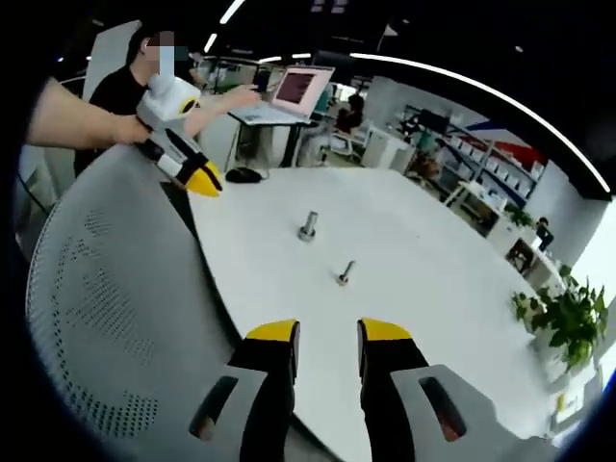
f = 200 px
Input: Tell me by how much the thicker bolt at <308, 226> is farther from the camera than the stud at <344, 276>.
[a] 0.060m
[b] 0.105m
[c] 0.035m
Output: [a] 0.060m
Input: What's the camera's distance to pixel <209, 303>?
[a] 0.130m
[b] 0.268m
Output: [b] 0.268m
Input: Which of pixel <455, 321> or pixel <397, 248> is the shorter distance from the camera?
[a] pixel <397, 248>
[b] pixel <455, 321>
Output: [b] pixel <455, 321>
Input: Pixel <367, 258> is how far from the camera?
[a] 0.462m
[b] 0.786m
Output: [a] 0.462m
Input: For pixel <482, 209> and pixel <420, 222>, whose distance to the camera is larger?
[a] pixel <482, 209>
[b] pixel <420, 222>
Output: [a] pixel <482, 209>
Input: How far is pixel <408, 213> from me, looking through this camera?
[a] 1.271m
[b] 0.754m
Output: [b] 0.754m
